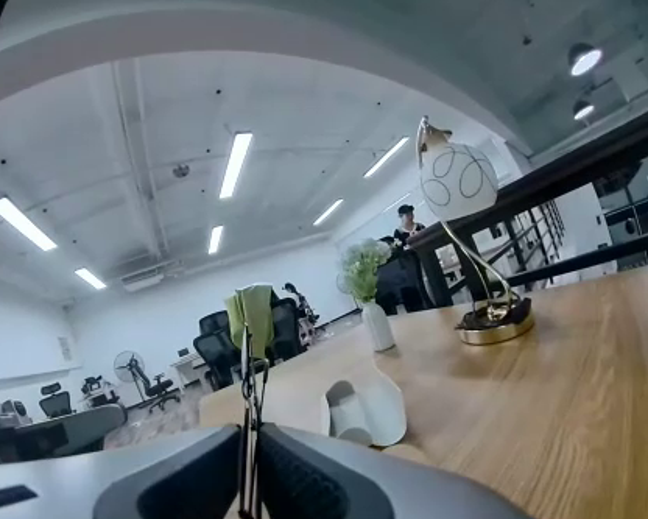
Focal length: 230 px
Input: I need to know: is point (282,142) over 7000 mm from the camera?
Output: No.
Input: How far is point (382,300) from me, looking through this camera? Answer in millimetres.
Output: Looking through the camera, point (382,300) is about 1987 mm away.
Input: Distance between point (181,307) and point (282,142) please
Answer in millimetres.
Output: Point (181,307) and point (282,142) sit about 4167 mm from each other.
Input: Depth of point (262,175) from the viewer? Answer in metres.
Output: Point (262,175) is at a depth of 4.765 m.
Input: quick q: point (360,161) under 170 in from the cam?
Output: No.
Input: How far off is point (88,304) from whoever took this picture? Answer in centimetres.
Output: Point (88,304) has a depth from the camera of 366.8 cm.
